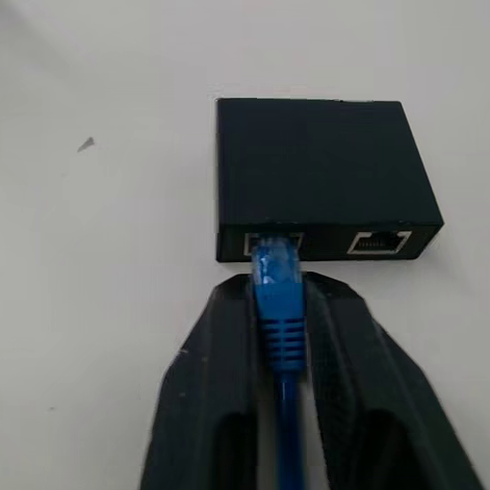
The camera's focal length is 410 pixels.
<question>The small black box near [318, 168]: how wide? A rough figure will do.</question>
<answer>approximately 6 cm</answer>
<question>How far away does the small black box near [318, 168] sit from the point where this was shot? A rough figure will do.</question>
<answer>approximately 11 cm</answer>
